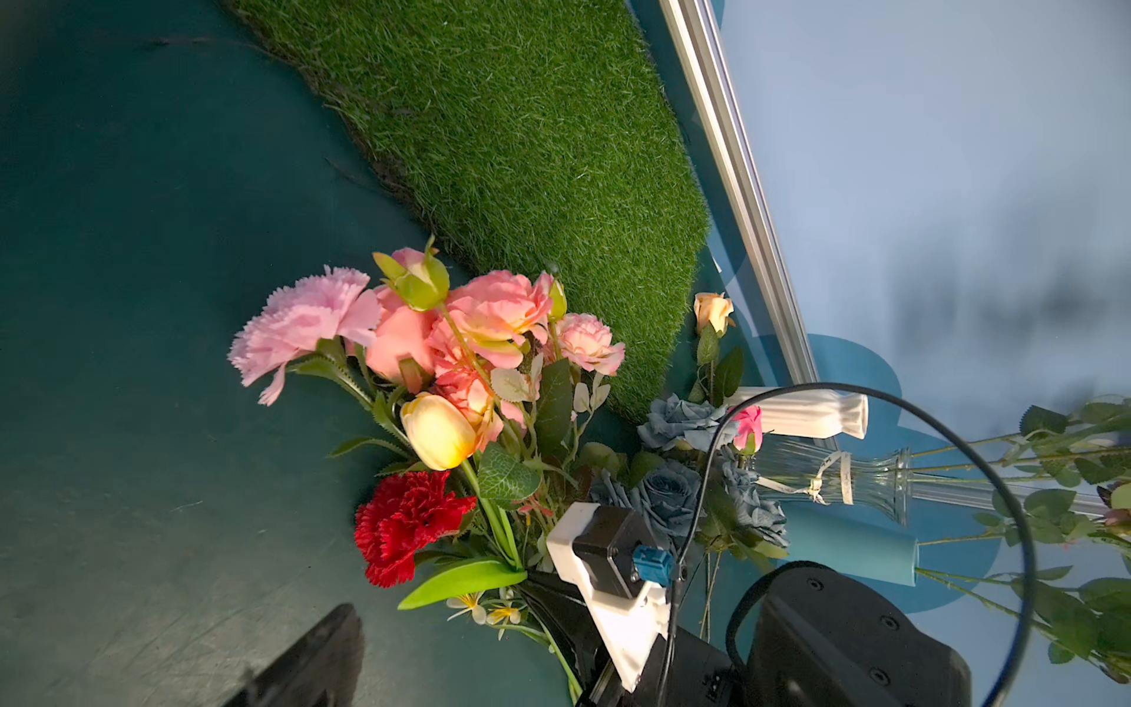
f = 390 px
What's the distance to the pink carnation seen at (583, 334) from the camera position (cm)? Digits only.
27.8
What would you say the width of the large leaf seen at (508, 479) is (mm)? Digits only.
33
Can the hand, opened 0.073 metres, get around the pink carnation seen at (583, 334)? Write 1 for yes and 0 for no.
1
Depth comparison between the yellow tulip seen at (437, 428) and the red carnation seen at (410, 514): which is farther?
red carnation
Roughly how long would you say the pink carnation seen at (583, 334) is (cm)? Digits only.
5.4
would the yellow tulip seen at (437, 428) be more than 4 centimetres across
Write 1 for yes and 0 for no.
0
